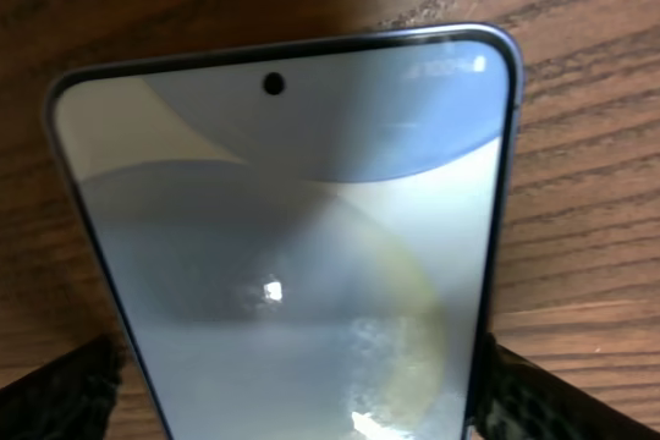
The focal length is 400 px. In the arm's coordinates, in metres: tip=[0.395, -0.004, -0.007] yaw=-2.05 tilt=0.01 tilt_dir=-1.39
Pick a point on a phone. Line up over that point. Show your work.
Phone: at (286, 169)
Where the gripper would land: (295, 361)
Offset right in the image ~ -0.002 m
Offset up in the image ~ 0.051 m
Image right, in the arm's axes = (cos(yaw), sin(yaw)) = (cos(-2.05), sin(-2.05)) = (-0.461, -0.887)
Image up, in the arm's axes = (-sin(yaw), cos(yaw)) = (0.887, -0.461)
Move = offset right * image right + offset up * image up = -0.002 * (-0.461, -0.887) + 0.051 * (0.887, -0.461) = (0.046, -0.022) m
Goal = tip + move = (0.395, -0.004) + (0.046, -0.022) = (0.441, -0.026) m
Distance to move = sqrt(0.046**2 + (-0.022)**2) = 0.051 m
Lined up already (within 0.02 m)? 0.051 >= 0.02, so no
